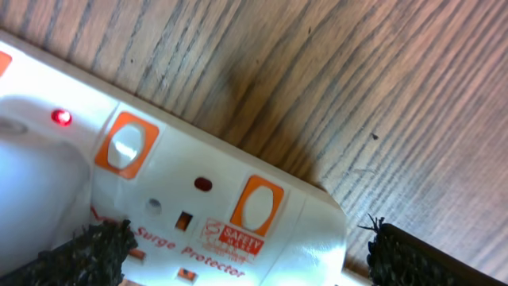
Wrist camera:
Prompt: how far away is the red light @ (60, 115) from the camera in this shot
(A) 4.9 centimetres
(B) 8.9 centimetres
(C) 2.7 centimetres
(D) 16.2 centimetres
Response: B

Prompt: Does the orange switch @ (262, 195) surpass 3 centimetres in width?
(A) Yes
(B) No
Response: B

